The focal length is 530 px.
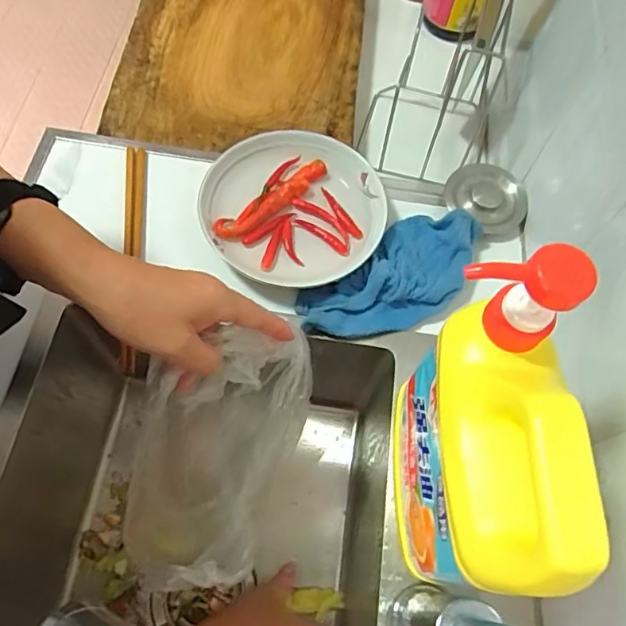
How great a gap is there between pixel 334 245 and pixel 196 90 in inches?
13.13

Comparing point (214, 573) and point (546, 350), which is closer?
point (546, 350)

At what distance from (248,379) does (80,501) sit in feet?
1.049

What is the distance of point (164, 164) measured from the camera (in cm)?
57.3

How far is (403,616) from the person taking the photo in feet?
1.331

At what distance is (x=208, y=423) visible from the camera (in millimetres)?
448

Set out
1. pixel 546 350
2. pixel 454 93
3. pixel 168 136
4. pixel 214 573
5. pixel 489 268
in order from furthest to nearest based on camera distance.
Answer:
1. pixel 454 93
2. pixel 168 136
3. pixel 214 573
4. pixel 546 350
5. pixel 489 268

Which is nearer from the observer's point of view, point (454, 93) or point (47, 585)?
point (47, 585)

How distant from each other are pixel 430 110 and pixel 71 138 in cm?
46.8

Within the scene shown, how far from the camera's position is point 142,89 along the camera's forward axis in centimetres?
67.0

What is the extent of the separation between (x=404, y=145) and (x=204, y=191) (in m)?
0.408

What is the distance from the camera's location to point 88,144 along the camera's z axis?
56.6 centimetres

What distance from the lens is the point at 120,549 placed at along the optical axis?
579 millimetres

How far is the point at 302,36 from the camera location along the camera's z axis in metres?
0.746

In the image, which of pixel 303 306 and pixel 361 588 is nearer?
pixel 303 306

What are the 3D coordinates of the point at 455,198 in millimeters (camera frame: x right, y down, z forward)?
(148, -119, 554)

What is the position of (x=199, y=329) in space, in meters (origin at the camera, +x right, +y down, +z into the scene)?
(-0.075, 0.011, 0.352)

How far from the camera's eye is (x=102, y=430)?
24.26 inches

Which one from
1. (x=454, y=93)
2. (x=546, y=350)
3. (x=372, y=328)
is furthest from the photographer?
(x=454, y=93)

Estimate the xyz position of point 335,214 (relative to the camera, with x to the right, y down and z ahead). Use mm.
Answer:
(22, -97, 524)

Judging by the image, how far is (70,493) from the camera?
1.915 feet

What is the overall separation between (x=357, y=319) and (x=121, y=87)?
0.452 meters

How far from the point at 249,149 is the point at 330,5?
1.252 ft
